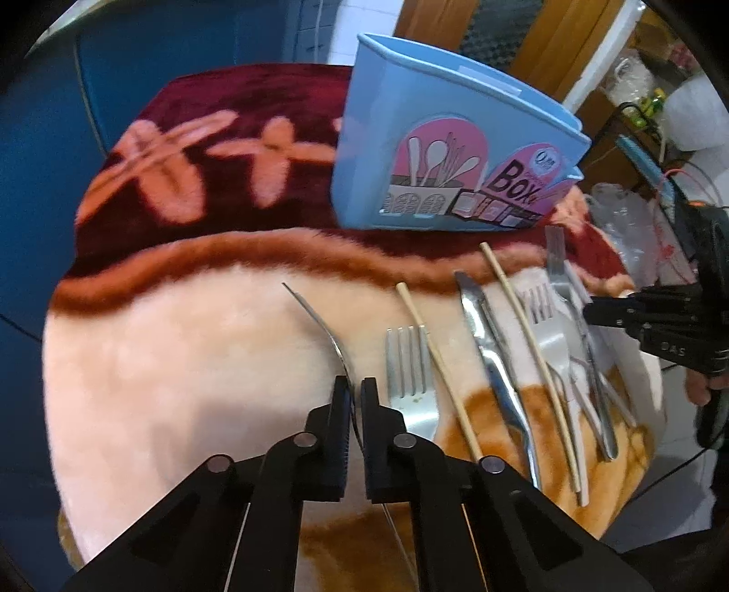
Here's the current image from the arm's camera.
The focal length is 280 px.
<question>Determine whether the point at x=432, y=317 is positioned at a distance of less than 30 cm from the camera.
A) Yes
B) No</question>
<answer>A</answer>
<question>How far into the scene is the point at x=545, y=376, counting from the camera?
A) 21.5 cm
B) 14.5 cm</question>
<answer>B</answer>
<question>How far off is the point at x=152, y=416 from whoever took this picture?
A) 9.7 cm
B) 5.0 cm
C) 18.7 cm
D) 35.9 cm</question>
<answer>A</answer>
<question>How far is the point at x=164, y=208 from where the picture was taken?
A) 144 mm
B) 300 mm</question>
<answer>A</answer>
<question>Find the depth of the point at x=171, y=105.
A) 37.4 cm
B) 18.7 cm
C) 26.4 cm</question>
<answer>B</answer>
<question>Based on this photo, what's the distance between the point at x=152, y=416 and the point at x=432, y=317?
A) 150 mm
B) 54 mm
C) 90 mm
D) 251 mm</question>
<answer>A</answer>
